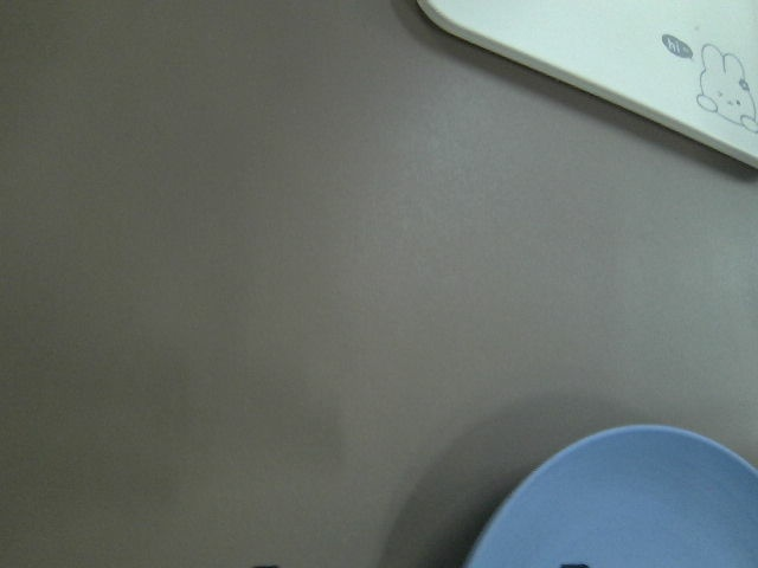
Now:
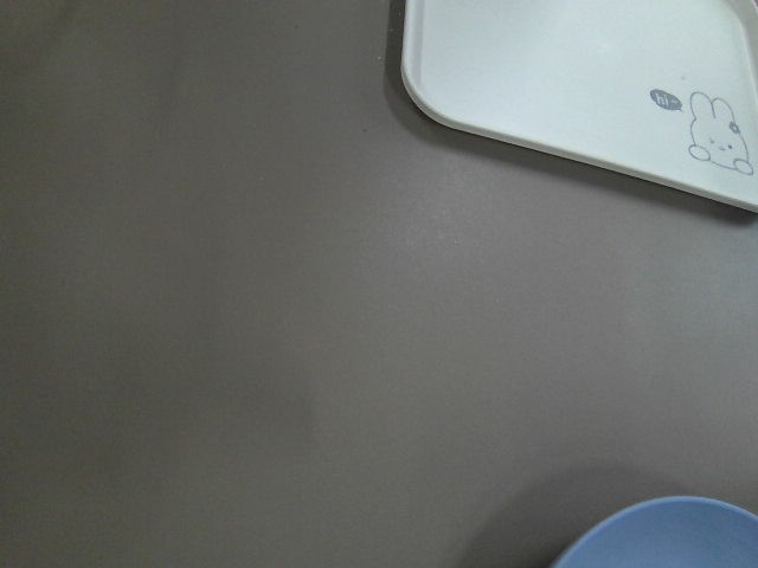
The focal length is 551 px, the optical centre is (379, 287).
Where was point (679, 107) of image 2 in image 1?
[690, 55]
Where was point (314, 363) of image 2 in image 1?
[289, 250]
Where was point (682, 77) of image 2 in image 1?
[696, 27]
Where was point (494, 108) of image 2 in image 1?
[502, 22]
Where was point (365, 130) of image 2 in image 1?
[365, 24]
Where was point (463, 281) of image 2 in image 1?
[455, 190]
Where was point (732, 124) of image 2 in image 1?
[742, 81]
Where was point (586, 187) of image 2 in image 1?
[590, 118]
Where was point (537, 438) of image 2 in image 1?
[518, 359]
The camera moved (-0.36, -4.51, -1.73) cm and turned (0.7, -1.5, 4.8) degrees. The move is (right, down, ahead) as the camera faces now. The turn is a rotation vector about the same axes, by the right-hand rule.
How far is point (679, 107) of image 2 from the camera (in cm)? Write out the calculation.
Match in image 1: (690, 55)
Lens distortion: small
Without the rotation = (690, 55) rotated by (-0.7, 1.5, -4.8) degrees = (687, 34)
Disparity in y = 34 - 107 = -73 px
Pixels from centre = 34 - 287 = -253 px
Depth = (focal length * move down - pixels from centre * move ahead) / disparity = (551 * (-4.51) - (-253) * (-1.73)) / (-73) = (-2485.01 - 437.69) / (-73) = -2922.7 / (-73) = 40.0 cm
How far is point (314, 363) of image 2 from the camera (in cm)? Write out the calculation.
Match in image 1: (289, 250)
Lens distortion: small
Without the rotation = (289, 250) rotated by (-0.7, 1.5, -4.8) degrees = (301, 264)
Disparity in y = 264 - 363 = -99 px
Pixels from centre = 264 - 287 = -23 px
Depth = (focal length * move down - pixels from centre * move ahead) / disparity = (551 * (-4.51) - (-23) * (-1.73)) / (-99) = (-2485.01 - 39.79) / (-99) = -2524.8 / (-99) = 25.5 cm
